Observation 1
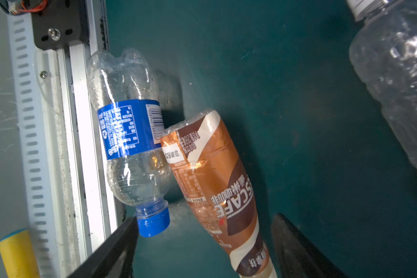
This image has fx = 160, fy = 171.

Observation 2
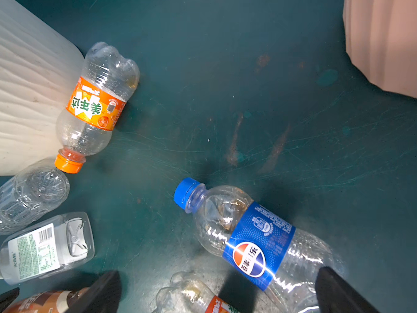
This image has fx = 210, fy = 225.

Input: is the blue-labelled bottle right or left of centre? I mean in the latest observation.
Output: right
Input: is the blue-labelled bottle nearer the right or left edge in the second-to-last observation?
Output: left
